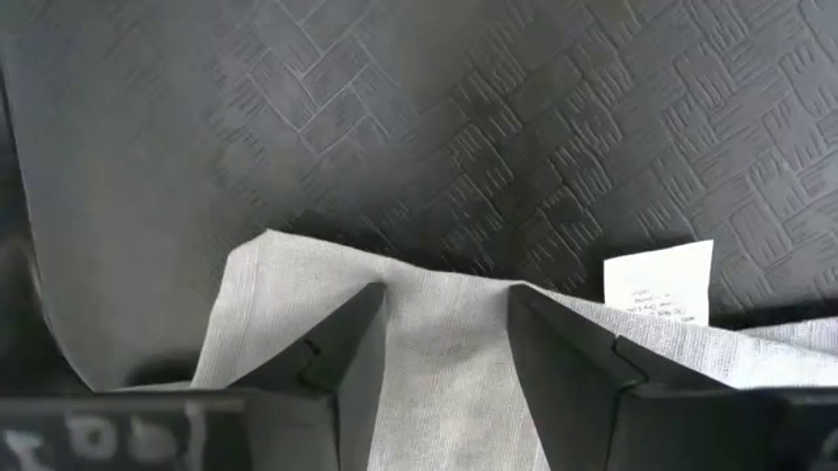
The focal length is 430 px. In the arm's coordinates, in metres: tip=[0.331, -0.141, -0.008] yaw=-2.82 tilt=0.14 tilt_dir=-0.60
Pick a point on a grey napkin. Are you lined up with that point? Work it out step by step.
Grey napkin: at (432, 353)
Where the gripper would land: (459, 306)
Error right in the picture ≈ -0.007 m
Error up in the picture ≈ -0.012 m
Picture right, in the arm's axes = (cos(yaw), sin(yaw)) = (cos(-2.82), sin(-2.82)) = (-0.949, -0.316)
Picture up, in the arm's axes = (-sin(yaw), cos(yaw)) = (0.316, -0.949)
Move = error right × picture right + error up × picture up = -0.007 × (-0.949, -0.316) + (-0.012) × (0.316, -0.949) = (0.003, 0.014) m
Target = tip + move = (0.331, -0.141) + (0.003, 0.014) = (0.334, -0.127) m
Distance to move = √(0.003² + 0.014²) = 0.014 m
Lined up (within 0.02 m)? 0.014 < 0.02, so yes
